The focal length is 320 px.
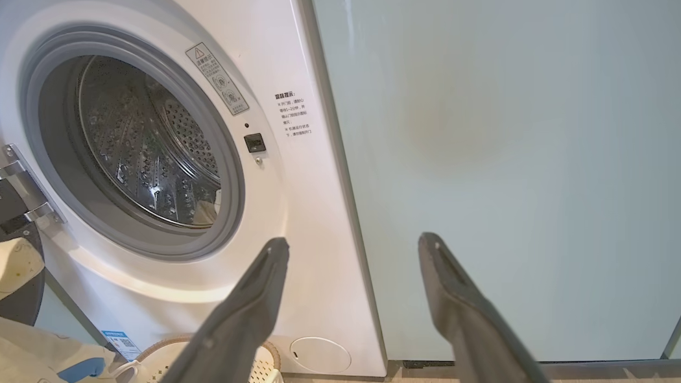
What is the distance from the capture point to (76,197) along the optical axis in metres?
0.50

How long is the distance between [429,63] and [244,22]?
180 mm

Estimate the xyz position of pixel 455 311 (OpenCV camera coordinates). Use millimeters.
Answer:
(29, 30, 76)

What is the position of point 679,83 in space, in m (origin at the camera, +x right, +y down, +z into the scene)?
(0.311, -0.101, 0.263)

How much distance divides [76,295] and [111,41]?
504 millimetres

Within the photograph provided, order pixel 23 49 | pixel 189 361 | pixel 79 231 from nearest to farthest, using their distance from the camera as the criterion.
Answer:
pixel 189 361
pixel 23 49
pixel 79 231

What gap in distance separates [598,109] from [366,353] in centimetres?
47.3

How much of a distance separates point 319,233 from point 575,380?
52.3cm

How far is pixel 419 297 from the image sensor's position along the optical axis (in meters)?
0.44

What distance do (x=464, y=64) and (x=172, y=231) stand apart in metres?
0.51

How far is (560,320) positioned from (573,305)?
0.105 feet

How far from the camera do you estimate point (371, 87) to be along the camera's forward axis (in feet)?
1.03

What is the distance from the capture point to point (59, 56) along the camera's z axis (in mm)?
385

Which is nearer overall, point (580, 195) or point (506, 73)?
point (506, 73)

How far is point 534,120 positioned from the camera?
30.2 cm

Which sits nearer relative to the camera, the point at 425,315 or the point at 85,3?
the point at 85,3

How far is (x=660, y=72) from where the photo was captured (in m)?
0.26

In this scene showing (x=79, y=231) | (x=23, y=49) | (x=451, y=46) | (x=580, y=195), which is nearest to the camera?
(x=451, y=46)

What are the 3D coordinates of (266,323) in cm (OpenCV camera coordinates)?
(-1.9, 3.4, 8.1)

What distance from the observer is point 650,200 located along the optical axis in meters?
0.32

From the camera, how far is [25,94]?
0.42 meters

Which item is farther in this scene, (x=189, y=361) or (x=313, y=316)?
(x=313, y=316)

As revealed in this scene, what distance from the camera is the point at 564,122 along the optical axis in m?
0.30
